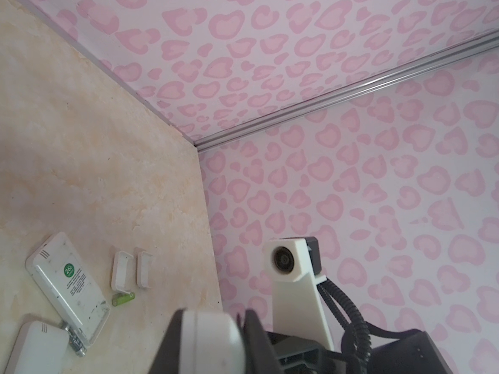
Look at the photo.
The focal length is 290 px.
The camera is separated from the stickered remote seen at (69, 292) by 331 mm.
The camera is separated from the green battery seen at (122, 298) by 424 mm.
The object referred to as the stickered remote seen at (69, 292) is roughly 134 mm long.
